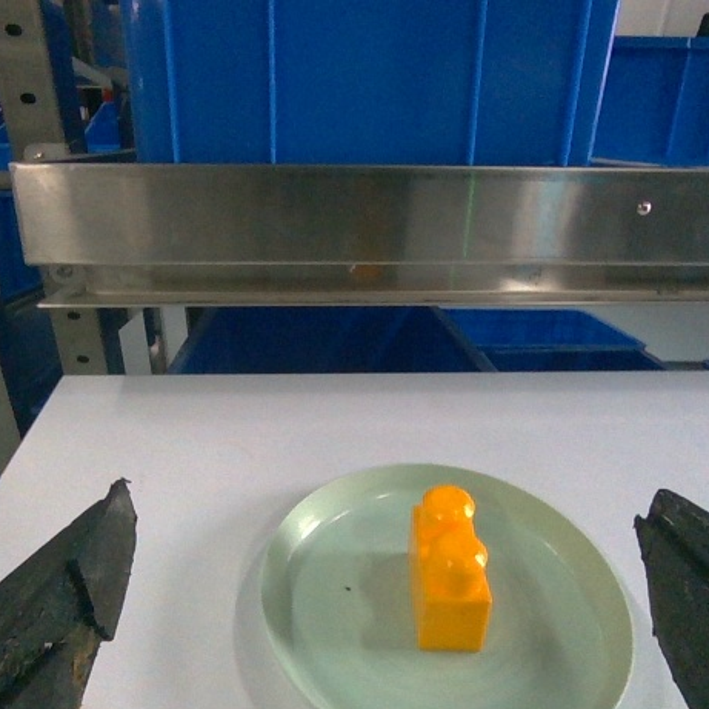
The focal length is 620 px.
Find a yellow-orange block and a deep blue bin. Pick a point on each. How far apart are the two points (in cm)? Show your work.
Yellow-orange block: at (446, 554), depth ≈ 27.4 cm
Deep blue bin: at (245, 80), depth ≈ 39.2 cm
Difference across the image ≈ 28.7 cm
Depth difference = 39.2 − 27.4 = 11.8 cm
Total distance = √(difference across the image² + depth difference²) = √(28.7² + 11.8²) = 31.0 cm
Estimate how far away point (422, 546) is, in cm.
28.5
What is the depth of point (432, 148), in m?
0.416
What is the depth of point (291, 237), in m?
0.432
